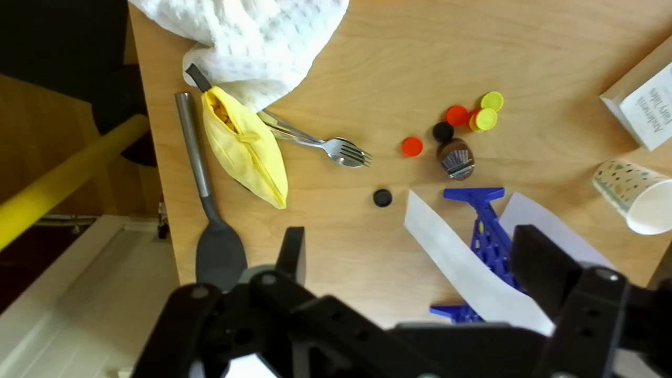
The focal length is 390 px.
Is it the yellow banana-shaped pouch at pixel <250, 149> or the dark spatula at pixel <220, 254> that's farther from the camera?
Of the yellow banana-shaped pouch at pixel <250, 149> and the dark spatula at pixel <220, 254>, the more distant from the viewpoint is the dark spatula.

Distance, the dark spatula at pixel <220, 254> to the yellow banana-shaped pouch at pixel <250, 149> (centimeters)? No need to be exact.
The distance from the dark spatula at pixel <220, 254> to the yellow banana-shaped pouch at pixel <250, 149> is 23 cm.

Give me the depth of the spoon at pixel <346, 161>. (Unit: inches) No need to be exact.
The estimated depth of the spoon at pixel <346, 161> from the camera is 24 in.

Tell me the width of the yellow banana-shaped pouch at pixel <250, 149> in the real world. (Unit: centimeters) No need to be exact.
Side to side, the width of the yellow banana-shaped pouch at pixel <250, 149> is about 9 cm.

